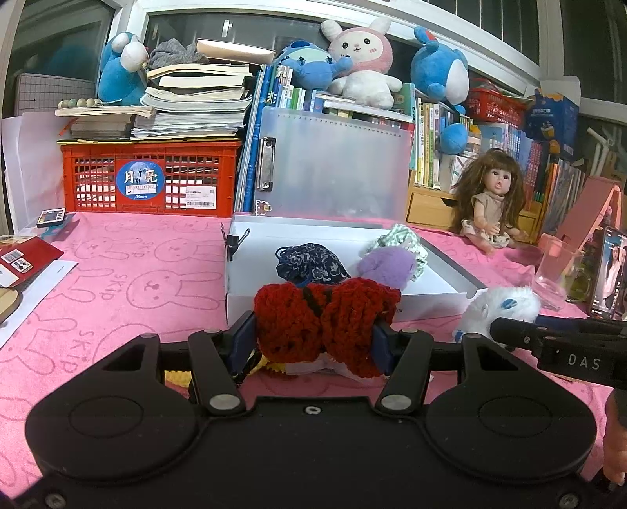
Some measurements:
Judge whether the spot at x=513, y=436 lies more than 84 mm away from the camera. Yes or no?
no
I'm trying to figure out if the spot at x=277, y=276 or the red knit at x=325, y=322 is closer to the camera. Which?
the red knit at x=325, y=322
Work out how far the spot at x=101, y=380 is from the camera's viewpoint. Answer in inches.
approx. 2.2 in
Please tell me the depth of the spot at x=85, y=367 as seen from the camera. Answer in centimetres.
approx. 16.1 cm
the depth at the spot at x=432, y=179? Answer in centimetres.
approx. 69.4 cm
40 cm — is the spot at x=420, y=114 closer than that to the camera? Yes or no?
no
